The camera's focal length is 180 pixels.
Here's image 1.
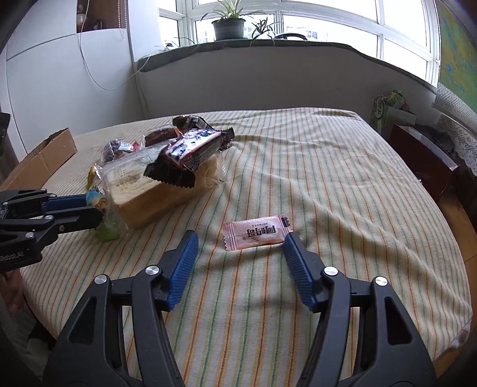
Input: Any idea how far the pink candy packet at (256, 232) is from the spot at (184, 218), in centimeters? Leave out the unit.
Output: 5.9
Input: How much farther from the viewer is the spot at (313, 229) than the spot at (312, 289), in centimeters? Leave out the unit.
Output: 5.9
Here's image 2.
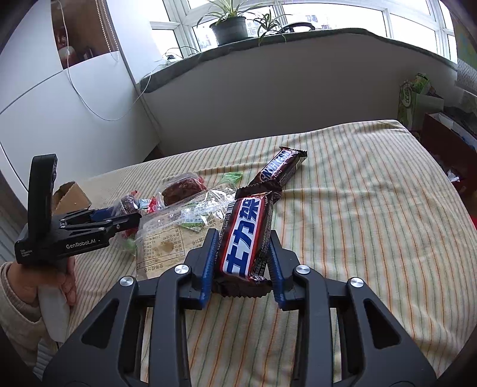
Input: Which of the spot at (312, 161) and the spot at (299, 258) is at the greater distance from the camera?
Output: spot at (312, 161)
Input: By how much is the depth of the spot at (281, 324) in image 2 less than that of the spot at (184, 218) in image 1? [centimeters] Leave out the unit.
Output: 4.3
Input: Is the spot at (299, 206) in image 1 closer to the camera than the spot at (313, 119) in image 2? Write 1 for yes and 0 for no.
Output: 1
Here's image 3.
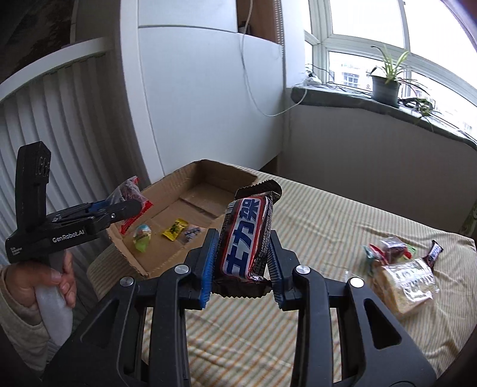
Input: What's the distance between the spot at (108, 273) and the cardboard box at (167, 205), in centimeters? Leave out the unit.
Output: 19.4
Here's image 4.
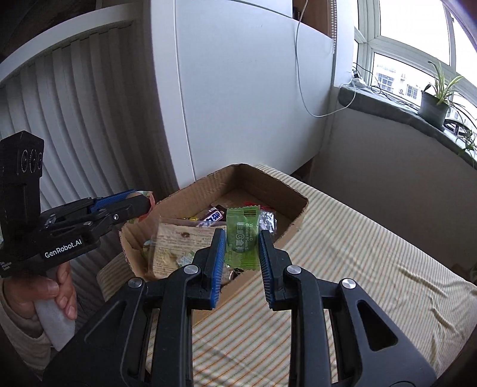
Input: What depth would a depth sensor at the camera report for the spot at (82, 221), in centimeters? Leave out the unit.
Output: 9.9
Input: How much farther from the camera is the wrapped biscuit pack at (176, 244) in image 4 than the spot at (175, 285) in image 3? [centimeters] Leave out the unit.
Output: 15.5
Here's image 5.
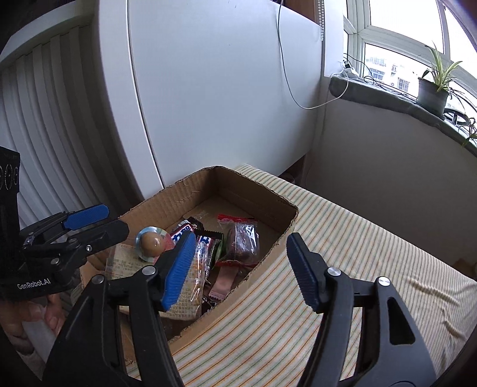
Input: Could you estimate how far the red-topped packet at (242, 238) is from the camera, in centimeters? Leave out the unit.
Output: 21.3
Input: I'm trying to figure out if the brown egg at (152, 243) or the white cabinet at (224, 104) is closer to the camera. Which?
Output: brown egg
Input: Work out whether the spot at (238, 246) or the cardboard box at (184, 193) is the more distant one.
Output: cardboard box at (184, 193)
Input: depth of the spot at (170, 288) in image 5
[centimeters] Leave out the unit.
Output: 7.0
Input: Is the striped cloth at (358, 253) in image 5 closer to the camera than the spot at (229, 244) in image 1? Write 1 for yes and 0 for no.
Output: 0
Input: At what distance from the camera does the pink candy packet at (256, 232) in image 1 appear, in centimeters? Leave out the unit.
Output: 12.9
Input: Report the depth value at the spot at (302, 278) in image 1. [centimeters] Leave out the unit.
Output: 8.0
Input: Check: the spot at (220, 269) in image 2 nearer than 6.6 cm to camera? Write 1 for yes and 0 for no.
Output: 0
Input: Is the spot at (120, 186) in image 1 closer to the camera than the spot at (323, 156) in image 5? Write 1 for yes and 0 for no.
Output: 1
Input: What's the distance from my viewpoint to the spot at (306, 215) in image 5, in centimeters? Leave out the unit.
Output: 28.7
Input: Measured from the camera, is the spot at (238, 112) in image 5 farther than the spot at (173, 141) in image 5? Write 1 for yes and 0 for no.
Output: 1
